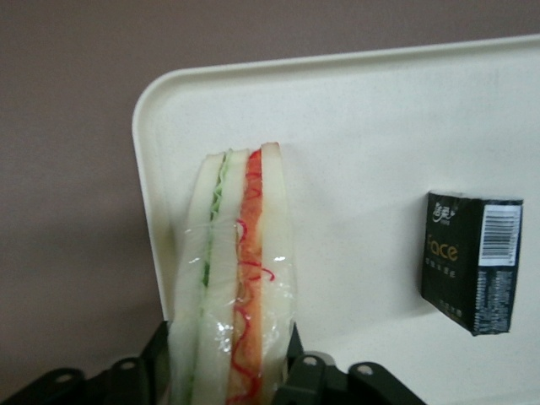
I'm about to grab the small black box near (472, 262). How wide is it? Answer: Around 5.5 cm, I'd say.
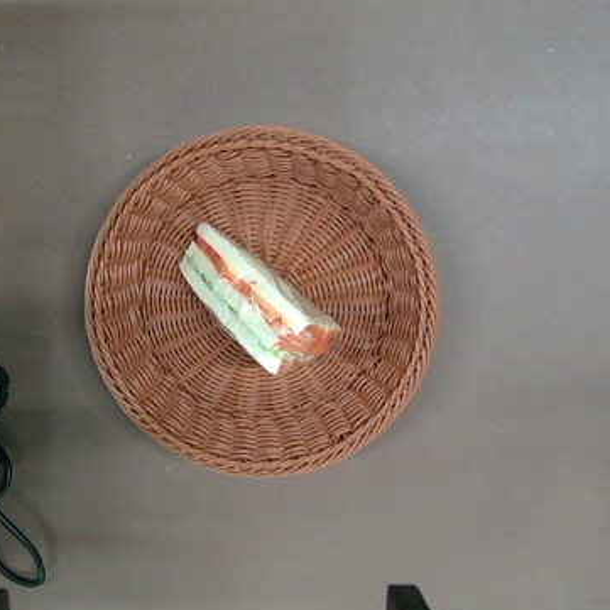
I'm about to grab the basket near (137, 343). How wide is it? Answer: Around 29.2 cm, I'd say.
